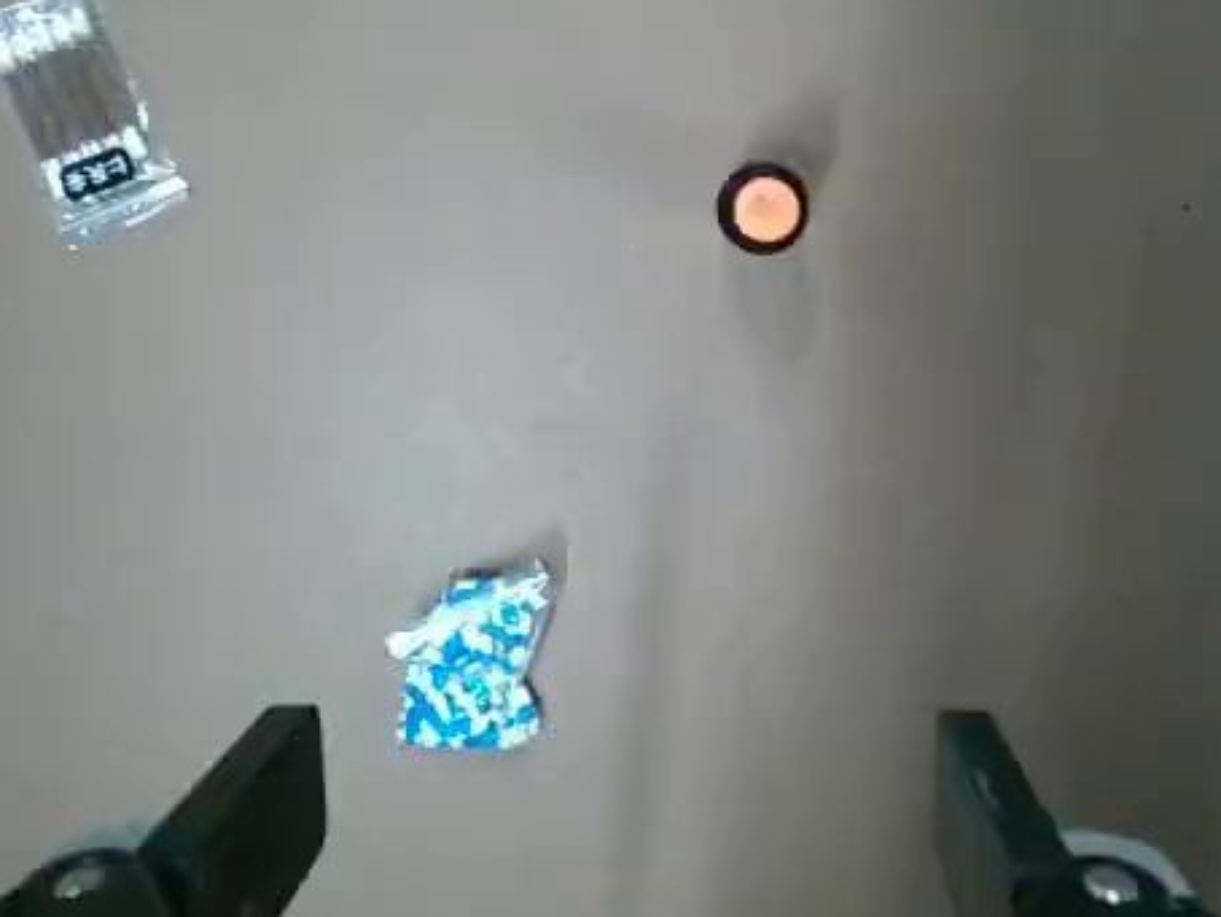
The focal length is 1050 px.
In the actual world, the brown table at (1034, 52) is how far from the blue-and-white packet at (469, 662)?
Around 45.8 centimeters.

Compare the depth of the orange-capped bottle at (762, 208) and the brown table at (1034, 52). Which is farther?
The brown table.

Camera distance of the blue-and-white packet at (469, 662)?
Around 59.6 centimeters.

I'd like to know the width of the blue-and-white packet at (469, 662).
Around 8.3 centimeters.

